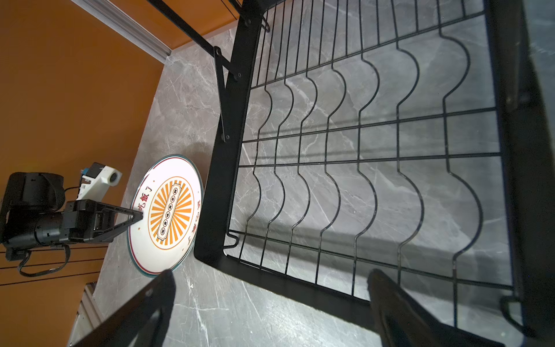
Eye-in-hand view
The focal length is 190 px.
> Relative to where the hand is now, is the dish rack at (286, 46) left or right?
right
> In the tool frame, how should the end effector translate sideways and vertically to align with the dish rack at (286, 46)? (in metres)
right: 0.022; up: 0.115
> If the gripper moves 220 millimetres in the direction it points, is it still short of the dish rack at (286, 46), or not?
yes
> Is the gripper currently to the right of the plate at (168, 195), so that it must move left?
yes
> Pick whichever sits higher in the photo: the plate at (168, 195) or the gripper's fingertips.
the plate at (168, 195)
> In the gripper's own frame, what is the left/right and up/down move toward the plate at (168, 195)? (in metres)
left: 0.205; down: 0.126
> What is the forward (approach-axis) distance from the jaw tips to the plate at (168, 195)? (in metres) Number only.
0.257
